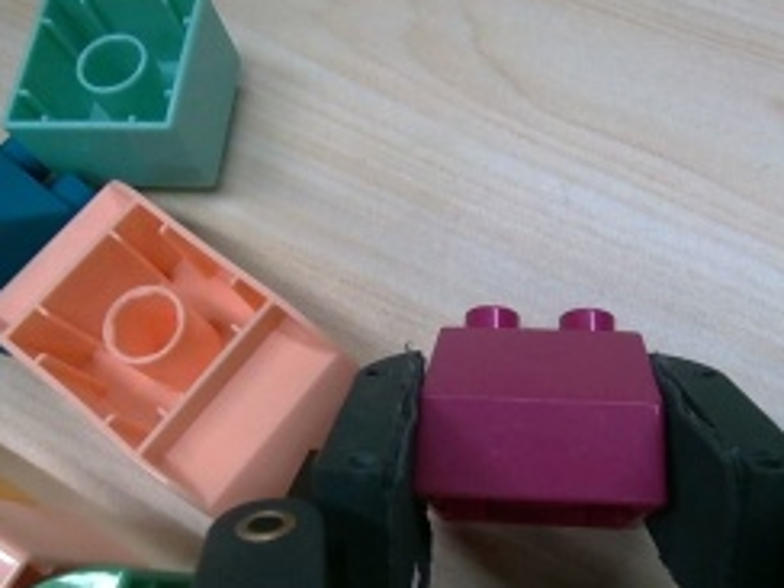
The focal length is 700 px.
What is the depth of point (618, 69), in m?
0.145
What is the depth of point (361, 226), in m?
0.137
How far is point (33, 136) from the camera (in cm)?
12.3
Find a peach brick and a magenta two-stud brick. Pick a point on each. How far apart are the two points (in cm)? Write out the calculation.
Peach brick: at (162, 364), depth ≈ 10.8 cm
Magenta two-stud brick: at (541, 438), depth ≈ 8.1 cm
Difference in the image plane ≈ 5.7 cm
Depth difference = 10.8 − 8.1 = 2.7 cm
Distance = √(difference in the image plane² + depth difference²) = √(5.7² + 2.7²) = 6.3 cm
